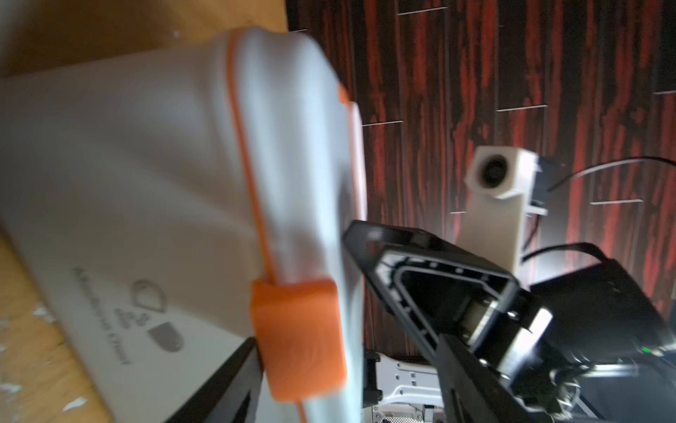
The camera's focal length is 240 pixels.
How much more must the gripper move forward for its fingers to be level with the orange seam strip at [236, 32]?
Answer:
~0.031 m
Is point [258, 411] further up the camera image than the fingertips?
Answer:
no
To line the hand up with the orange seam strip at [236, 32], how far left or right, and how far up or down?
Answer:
left 0.036 m, up 0.102 m
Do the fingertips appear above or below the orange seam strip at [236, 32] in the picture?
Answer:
below
